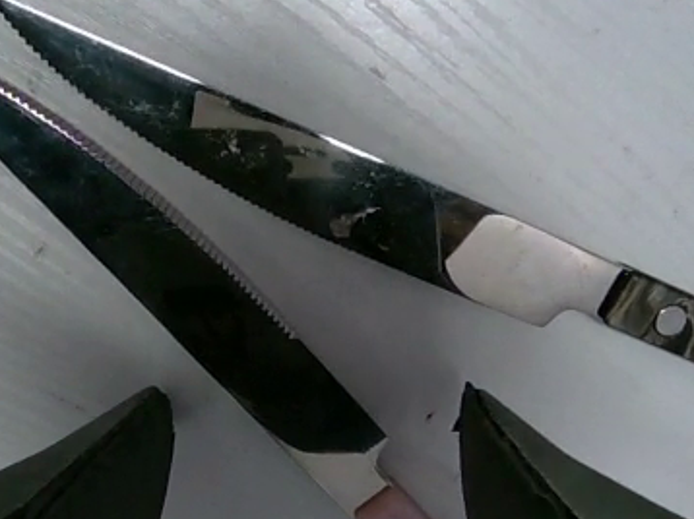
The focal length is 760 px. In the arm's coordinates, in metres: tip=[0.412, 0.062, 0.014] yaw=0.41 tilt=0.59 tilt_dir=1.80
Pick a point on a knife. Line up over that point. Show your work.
Knife: pixel (313, 181)
Spot straight below the gripper: (312, 399)
Offset right in the picture ≈ 0.000 m
Offset up in the picture ≈ 0.043 m
Picture right, in the arm's axes = (cos(yaw), sin(yaw)) = (cos(0.41), sin(0.41)) = (0.917, 0.399)
Picture up, in the arm's axes = (-sin(yaw), cos(yaw)) = (-0.399, 0.917)
Move = offset right × picture right + offset up × picture up = 0.000 × (0.917, 0.399) + 0.043 × (-0.399, 0.917) = (-0.017, 0.039) m
New position = tip + move = (0.412, 0.062) + (-0.017, 0.039) = (0.395, 0.101) m
Length of the move = √((-0.017)² + 0.039²) = 0.043 m
Lined up to begin with (within 0.02 m)? 0.043 ≥ 0.02, so no
